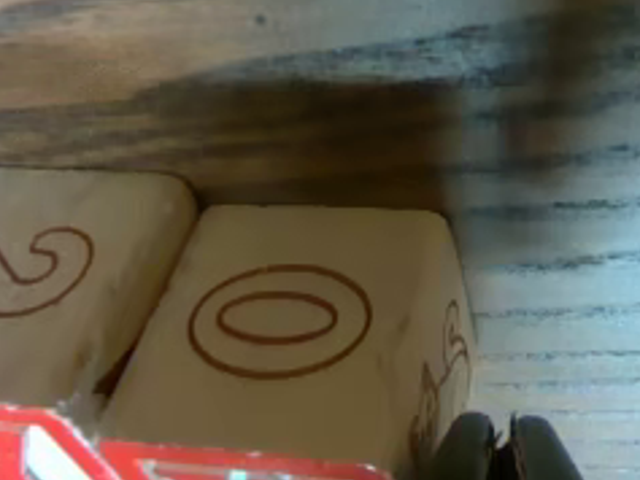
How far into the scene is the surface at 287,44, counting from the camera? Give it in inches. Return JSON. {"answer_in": 3.4}
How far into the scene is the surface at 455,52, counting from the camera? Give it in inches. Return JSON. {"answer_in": 3.2}
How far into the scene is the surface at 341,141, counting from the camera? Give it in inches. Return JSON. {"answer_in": 3.7}
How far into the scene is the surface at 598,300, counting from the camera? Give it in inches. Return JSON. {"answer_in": 4.1}
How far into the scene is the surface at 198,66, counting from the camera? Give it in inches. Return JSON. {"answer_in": 3.6}
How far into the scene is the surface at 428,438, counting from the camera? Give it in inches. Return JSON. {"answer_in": 3.5}
